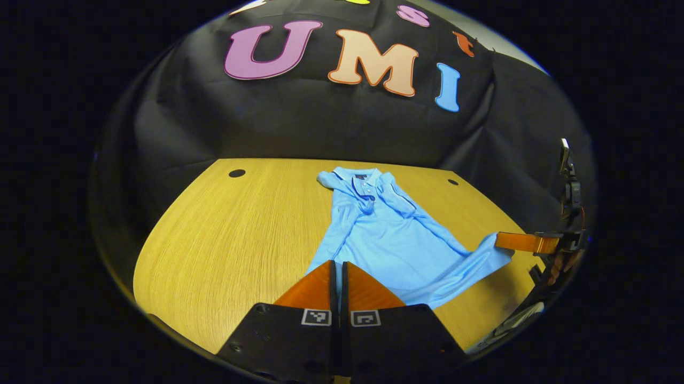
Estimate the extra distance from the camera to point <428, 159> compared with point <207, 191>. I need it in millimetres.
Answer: 349 millimetres
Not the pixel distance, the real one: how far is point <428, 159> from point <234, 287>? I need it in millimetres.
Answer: 821 millimetres
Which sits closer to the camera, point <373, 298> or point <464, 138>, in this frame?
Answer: point <373, 298>
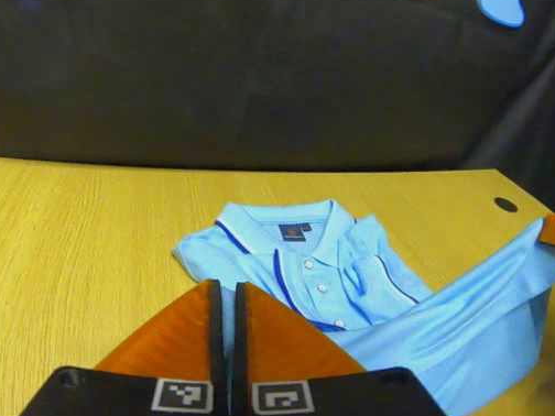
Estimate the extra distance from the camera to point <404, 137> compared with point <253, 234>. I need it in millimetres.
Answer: 163 millimetres
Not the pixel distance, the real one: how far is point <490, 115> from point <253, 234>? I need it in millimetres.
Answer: 549 millimetres
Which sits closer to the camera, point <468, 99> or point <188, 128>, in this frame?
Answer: point <188, 128>
